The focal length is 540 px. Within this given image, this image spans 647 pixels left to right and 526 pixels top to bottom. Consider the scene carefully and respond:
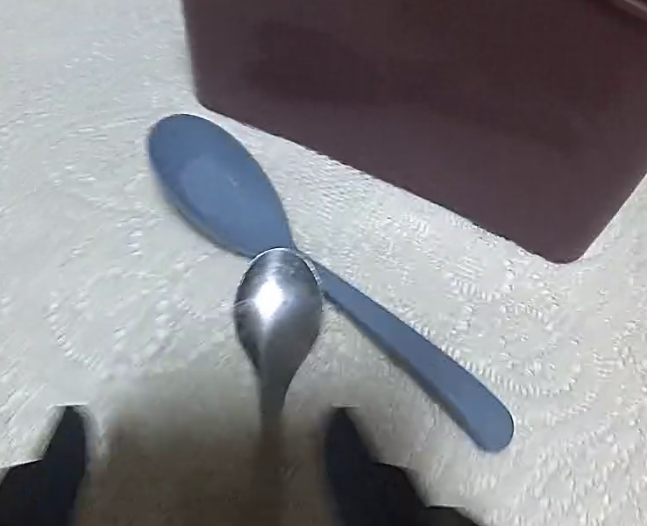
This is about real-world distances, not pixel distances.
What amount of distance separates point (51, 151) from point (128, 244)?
0.066 meters

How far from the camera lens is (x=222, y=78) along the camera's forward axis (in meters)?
0.210

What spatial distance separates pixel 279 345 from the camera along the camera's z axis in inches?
6.49

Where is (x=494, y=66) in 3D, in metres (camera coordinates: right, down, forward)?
(0.055, -0.060, 0.154)

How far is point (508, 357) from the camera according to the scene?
17.2cm

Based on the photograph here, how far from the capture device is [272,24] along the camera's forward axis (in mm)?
179

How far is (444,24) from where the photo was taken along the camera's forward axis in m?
0.151

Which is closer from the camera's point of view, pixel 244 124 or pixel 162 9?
pixel 244 124

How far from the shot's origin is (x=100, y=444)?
141 mm

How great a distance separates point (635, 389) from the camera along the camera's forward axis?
0.170 metres

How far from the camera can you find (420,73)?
0.169 metres

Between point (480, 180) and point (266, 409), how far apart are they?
0.362ft

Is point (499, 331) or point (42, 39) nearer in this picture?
point (499, 331)

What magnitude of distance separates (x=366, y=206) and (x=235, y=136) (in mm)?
63

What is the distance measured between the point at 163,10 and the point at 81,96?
84 mm

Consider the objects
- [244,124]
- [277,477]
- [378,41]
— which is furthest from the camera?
[244,124]

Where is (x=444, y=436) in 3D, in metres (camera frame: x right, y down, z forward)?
(0.038, 0.051, 0.155)

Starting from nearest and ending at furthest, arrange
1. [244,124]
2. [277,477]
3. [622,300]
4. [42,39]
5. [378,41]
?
[277,477] → [378,41] → [622,300] → [244,124] → [42,39]

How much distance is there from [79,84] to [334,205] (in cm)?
13.9

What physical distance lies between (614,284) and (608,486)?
0.079 m

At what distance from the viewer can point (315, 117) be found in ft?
0.670

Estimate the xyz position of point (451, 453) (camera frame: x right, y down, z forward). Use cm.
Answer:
(4.0, 5.6, 15.2)

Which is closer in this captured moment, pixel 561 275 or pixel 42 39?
pixel 561 275
